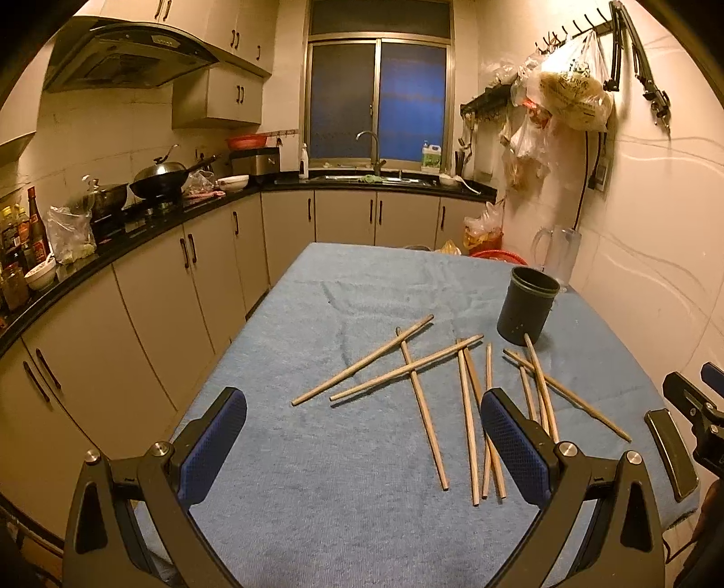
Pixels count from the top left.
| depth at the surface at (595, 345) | 37 cm |
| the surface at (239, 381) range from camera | 29 cm |
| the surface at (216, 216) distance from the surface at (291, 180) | 67 cm |
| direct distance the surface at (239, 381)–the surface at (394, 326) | 23 cm |
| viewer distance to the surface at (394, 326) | 40 cm |
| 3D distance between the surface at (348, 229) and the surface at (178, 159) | 124 cm |
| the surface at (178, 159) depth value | 130 cm |
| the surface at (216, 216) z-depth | 113 cm |
